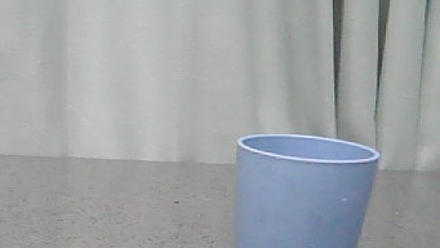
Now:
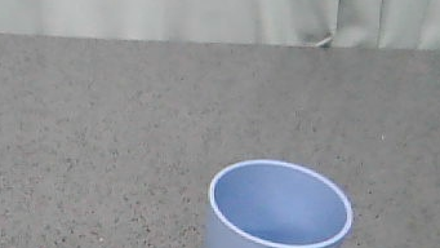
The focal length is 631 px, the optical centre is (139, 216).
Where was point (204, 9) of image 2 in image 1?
[214, 133]
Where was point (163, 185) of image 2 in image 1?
[186, 233]
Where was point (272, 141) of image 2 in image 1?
hidden
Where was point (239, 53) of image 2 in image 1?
hidden
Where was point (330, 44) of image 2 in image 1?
hidden
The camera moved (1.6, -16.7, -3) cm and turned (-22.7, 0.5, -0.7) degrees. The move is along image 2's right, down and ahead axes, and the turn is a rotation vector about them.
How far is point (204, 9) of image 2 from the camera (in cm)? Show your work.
Same point in image 1: (214, 133)
Lens distortion: small
With the camera's turn undone = (214, 133) rotated by (22.7, -0.5, 0.7) degrees = (222, -150)
Shift in y = -150 - 9 = -159 px
Pixels from centre = -150 - 216 = -366 px
Depth = (focal length * move down - pixels from centre * move ahead) / shift = (631 * (-16.7) - (-366) * (-3)) / (-159) = (-10537.7 - 1098) / (-159) = -11635.7 / (-159) = 73.2 cm
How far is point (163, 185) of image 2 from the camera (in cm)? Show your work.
Same point in image 1: (186, 233)
Lens distortion: small
With the camera's turn undone = (186, 233) rotated by (22.7, -0.5, 0.7) degrees = (185, -28)
Shift in y = -28 - 185 = -213 px
Pixels from centre = -28 - 216 = -244 px
Depth = (focal length * move down - pixels from centre * move ahead) / shift = (631 * (-16.7) - (-244) * (-3)) / (-213) = (-10537.7 - 732) / (-213) = -11269.7 / (-213) = 52.9 cm
